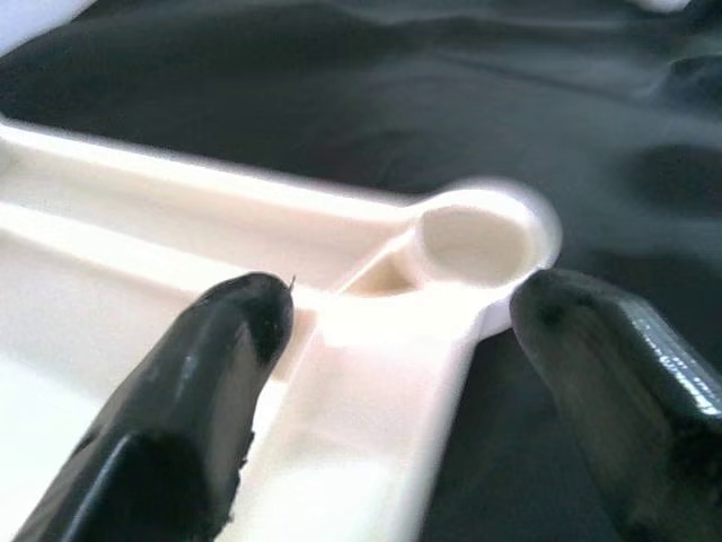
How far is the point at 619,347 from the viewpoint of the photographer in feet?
0.217

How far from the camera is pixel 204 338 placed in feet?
0.221

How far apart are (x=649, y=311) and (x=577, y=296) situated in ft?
0.035

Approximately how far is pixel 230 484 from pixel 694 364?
0.230 feet

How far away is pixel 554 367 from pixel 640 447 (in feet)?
0.077

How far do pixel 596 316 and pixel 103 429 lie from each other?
0.071m

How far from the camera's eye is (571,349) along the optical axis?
0.267 feet

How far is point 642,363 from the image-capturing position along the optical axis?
6.3cm

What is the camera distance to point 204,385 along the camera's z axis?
6.1cm

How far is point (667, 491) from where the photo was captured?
0.062 metres

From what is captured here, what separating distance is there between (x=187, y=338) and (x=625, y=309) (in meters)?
0.065

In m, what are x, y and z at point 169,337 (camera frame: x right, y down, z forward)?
(-0.030, 0.010, 0.071)

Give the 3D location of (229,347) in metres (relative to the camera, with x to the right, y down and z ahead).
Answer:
(-0.020, 0.011, 0.068)

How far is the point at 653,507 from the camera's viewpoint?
0.209 feet

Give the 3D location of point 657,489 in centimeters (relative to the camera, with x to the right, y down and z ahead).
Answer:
(4.1, 3.0, 6.3)

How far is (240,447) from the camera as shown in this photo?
0.077 meters

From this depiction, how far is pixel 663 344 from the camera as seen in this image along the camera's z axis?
64 millimetres
